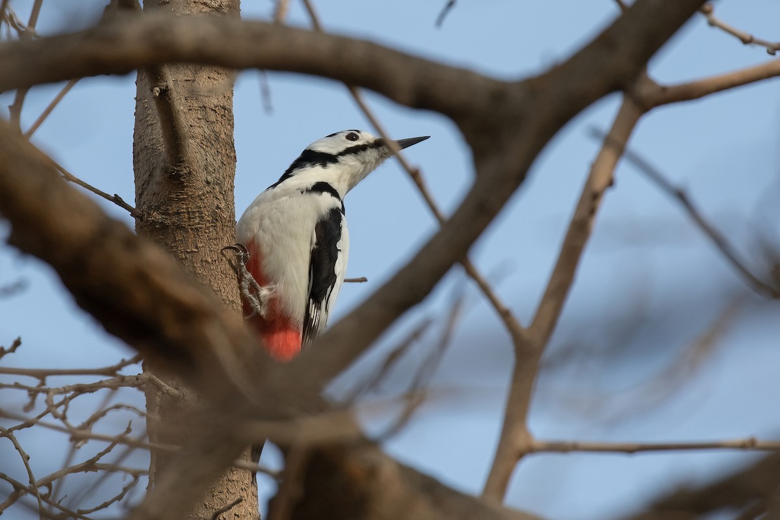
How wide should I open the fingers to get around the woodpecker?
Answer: 0.064 metres
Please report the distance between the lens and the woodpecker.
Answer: 0.748 metres
